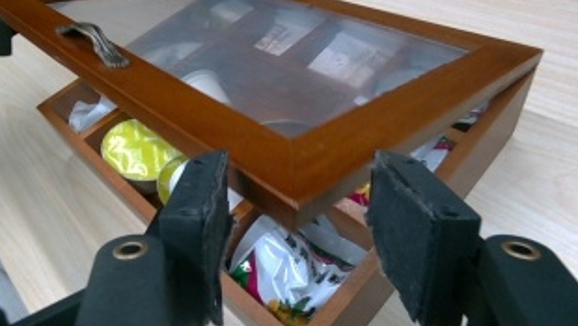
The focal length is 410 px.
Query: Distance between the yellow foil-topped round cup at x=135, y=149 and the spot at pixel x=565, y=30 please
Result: Close to 12.8 inches.
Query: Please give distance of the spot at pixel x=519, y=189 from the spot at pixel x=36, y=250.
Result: That's roughly 11.9 inches.
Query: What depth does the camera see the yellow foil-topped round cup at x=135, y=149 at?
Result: The depth is 9.9 inches.
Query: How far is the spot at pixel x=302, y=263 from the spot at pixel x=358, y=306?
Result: The distance is about 1.2 inches.
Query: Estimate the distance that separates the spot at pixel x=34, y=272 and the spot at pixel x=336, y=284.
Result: Approximately 7.7 inches.
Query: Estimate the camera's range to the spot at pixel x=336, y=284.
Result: Approximately 7.2 inches.
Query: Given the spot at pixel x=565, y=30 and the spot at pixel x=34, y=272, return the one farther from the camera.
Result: Looks like the spot at pixel x=565, y=30.
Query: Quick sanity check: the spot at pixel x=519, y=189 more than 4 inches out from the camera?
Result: Yes.
